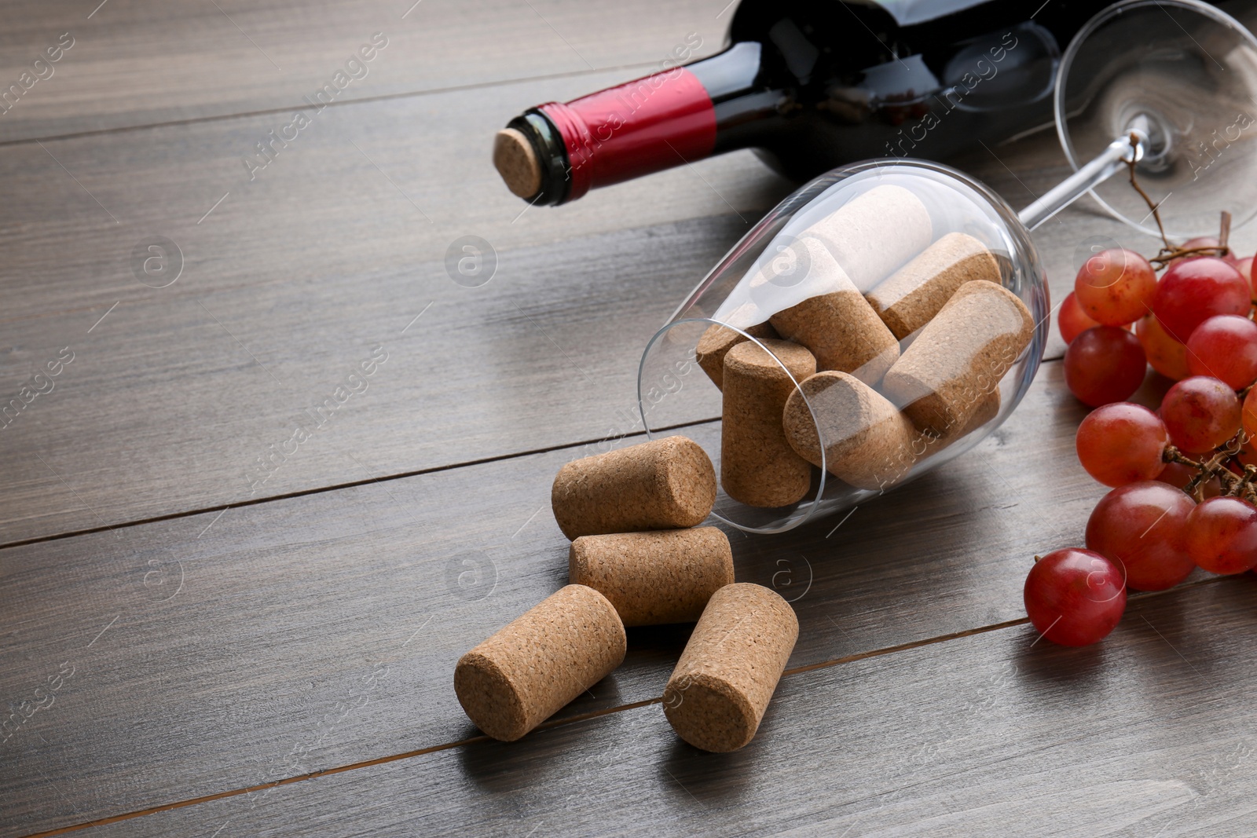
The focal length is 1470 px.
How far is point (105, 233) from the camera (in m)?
0.472
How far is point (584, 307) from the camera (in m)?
0.450
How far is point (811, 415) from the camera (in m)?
0.331
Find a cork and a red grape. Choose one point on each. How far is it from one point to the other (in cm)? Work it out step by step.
Cork: at (762, 423), depth ≈ 34.2 cm
Red grape: at (1075, 596), depth ≈ 33.7 cm
Offset across the image ≈ 8.1 cm
Depth offset = 34.2 - 33.7 = 0.5 cm
Total distance = sqrt(offset across the image^2 + depth offset^2) = sqrt(8.1^2 + 0.5^2) = 8.1 cm
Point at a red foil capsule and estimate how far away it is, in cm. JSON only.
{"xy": [634, 128], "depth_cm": 42.4}
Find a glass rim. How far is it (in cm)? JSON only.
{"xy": [798, 389], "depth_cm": 33.2}
